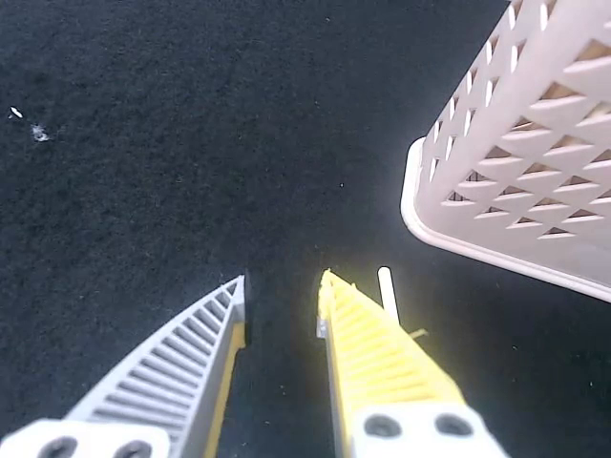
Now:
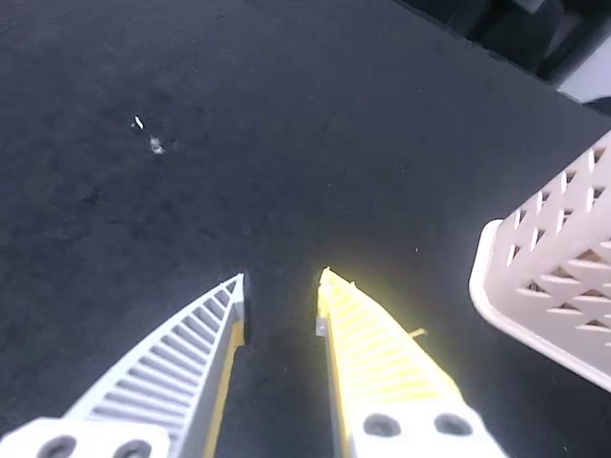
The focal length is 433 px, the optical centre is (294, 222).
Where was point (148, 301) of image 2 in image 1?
[59, 298]
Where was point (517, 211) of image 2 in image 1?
[436, 123]
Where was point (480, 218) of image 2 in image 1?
[402, 139]
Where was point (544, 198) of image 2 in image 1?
[455, 104]
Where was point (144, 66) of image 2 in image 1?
[15, 51]
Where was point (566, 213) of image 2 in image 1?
[471, 113]
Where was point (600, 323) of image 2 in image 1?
[529, 219]
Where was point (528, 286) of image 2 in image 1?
[451, 197]
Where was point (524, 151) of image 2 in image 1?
[442, 61]
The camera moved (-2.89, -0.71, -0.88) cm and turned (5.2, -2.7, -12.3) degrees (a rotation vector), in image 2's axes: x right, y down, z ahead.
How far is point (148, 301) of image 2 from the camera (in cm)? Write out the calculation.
In image 1: (59, 298)
Lens distortion: small
With the camera's turn undone = (59, 298) rotated by (-5.2, 2.7, 12.3) degrees = (67, 287)
Parallax in x = 67 - 148 = -81 px
Pixels from centre = 67 - 294 = -227 px
Depth = (focal length × move right - pixels from centre × move ahead) / parallax = (433 × (-2.89) - (-227) × (-0.88)) / (-81) = (-1251.37 - 199.76) / (-81) = -1451.13 / (-81) = 17.9 cm
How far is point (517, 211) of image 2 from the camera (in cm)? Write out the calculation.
In image 1: (436, 123)
Lens distortion: small
With the camera's turn undone = (436, 123) rotated by (-5.2, 2.7, 12.3) degrees = (471, 197)
Parallax in x = 471 - 517 = -46 px
Pixels from centre = 471 - 294 = 177 px
Depth = (focal length × move right - pixels from centre × move ahead) / parallax = (433 × (-2.89) - 177 × (-0.88)) / (-46) = (-1251.37 - (-155.76)) / (-46) = -1095.61 / (-46) = 23.8 cm
